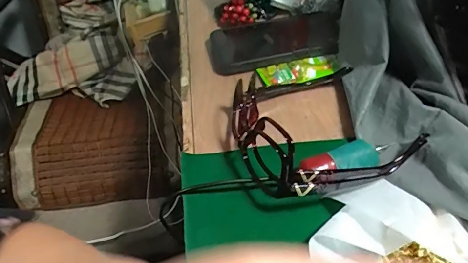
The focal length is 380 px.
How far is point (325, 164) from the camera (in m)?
0.349
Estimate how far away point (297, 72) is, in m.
0.457
